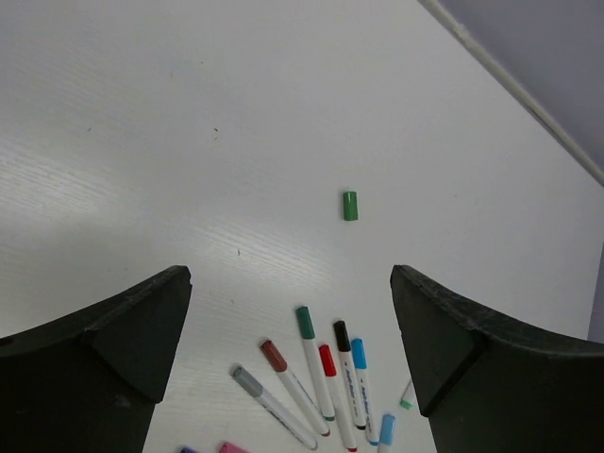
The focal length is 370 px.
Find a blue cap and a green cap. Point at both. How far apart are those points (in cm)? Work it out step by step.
Blue cap: at (360, 359), depth ≈ 39.1 cm
Green cap: at (303, 315), depth ≈ 35.5 cm
Gap in the image plane ≈ 8.1 cm
Depth gap = 39.1 - 35.5 = 3.6 cm
Total distance = √(gap in the image plane² + depth gap²) = √(8.1² + 3.6²) = 8.9 cm
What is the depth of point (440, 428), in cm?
10.0
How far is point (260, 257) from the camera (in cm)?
33.6
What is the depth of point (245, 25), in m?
0.33
